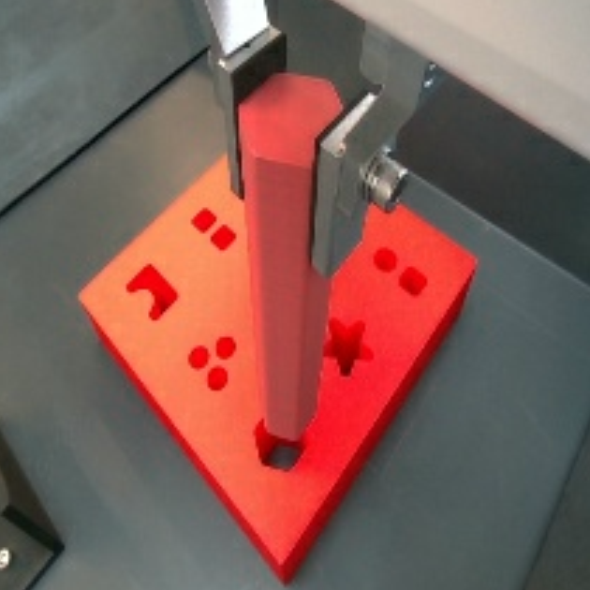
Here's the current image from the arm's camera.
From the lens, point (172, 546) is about 30.1 cm away.
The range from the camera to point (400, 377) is 30.3 cm.
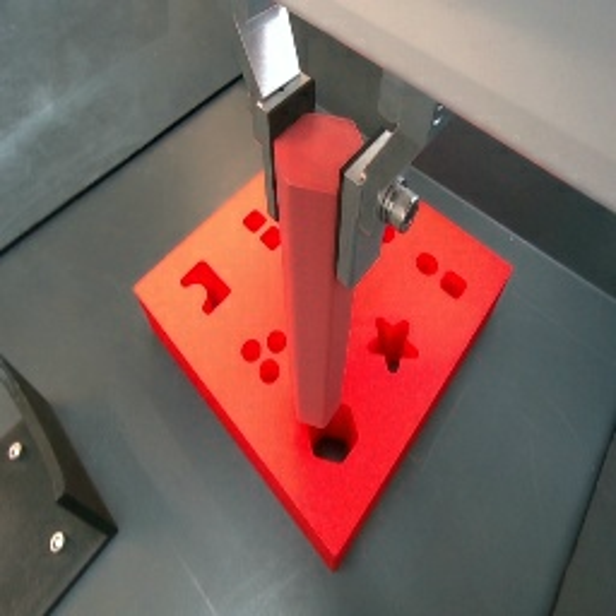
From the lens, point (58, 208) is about 43.0 cm away.
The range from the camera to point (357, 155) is 12.1 cm.
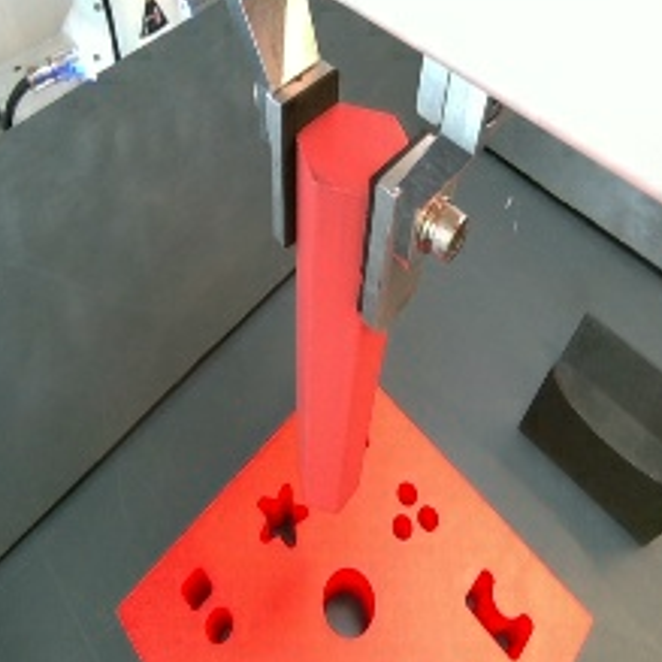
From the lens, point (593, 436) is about 37.3 cm away.
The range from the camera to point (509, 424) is 43.5 cm.
